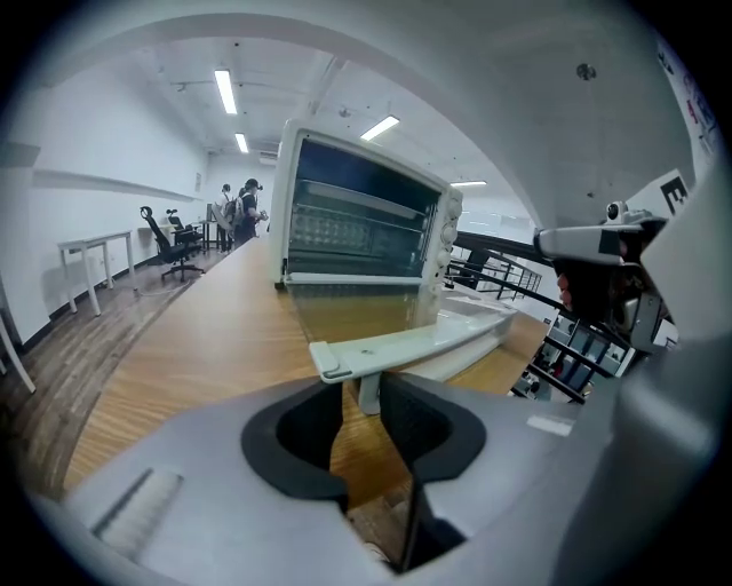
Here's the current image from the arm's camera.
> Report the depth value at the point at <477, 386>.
14.5 cm
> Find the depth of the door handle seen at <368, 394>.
10.5 cm
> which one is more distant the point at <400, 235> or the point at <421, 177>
the point at <400, 235>
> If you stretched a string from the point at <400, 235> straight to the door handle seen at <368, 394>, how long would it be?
37.5 cm
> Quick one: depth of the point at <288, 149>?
19.1 cm
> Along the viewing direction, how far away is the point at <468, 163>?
367.4 cm
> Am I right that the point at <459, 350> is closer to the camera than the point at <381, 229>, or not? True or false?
true
